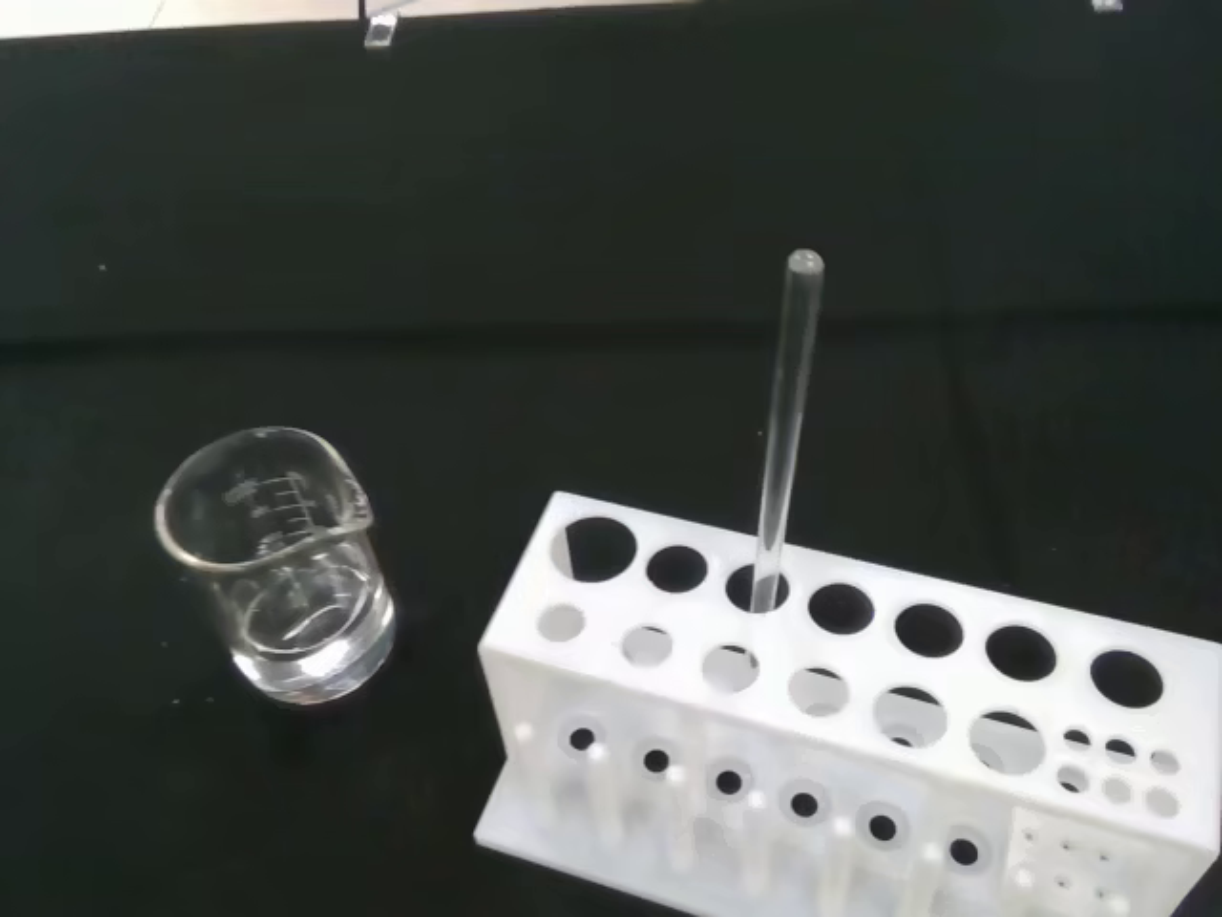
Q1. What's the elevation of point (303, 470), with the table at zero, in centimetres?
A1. 7.5

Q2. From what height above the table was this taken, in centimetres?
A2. 41.5

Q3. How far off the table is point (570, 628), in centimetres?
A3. 7.6

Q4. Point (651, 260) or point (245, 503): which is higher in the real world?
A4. point (245, 503)

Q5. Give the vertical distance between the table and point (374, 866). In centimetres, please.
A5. 0.0

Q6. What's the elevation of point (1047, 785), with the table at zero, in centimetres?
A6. 8.9

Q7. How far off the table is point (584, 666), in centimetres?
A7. 8.7

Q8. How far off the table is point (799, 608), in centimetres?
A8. 8.8

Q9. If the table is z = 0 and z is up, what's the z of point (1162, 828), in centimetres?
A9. 8.8

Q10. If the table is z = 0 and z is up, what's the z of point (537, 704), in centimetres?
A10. 4.9

